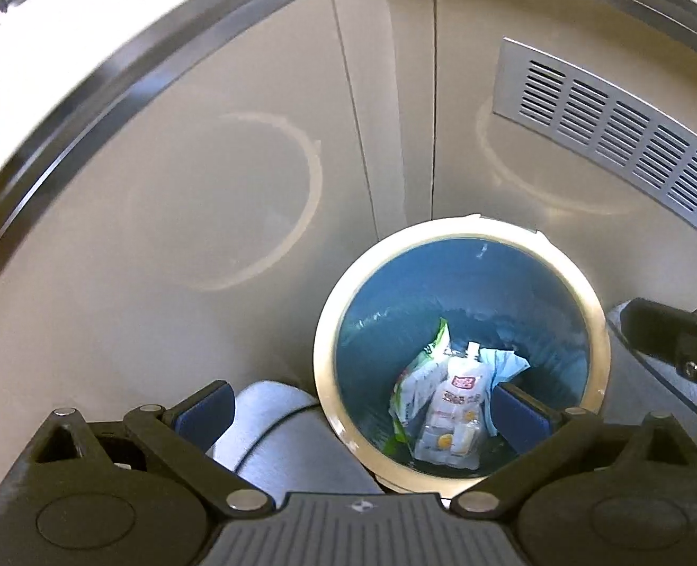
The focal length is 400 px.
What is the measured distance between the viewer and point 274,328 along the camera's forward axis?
426 mm

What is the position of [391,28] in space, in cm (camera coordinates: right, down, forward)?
(3.7, -24.0, 31.4)

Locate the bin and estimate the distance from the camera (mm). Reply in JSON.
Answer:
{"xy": [462, 225], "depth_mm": 423}

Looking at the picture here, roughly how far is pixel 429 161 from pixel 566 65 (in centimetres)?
22.8

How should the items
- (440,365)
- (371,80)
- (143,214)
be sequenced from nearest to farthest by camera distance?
1. (143,214)
2. (371,80)
3. (440,365)

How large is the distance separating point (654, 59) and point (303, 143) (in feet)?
0.93

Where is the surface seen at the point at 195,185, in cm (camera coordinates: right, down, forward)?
(-10.2, -6.5, 24.3)

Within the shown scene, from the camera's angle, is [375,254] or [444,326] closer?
[375,254]

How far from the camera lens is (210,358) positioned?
35.2 centimetres

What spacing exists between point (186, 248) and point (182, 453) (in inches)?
8.38

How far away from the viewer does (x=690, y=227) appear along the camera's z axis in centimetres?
25.1

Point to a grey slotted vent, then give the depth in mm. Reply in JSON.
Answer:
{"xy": [617, 133], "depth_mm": 248}

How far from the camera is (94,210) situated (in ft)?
0.61

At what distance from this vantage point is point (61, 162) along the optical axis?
0.16m

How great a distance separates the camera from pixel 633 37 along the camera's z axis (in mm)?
176

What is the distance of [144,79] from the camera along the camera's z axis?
0.560 ft

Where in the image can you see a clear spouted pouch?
(454,413)

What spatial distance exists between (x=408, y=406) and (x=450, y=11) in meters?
0.47

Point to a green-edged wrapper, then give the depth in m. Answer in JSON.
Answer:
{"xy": [416, 376], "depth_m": 0.520}

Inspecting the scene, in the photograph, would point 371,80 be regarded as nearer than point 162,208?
No

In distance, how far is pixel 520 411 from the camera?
0.11 metres
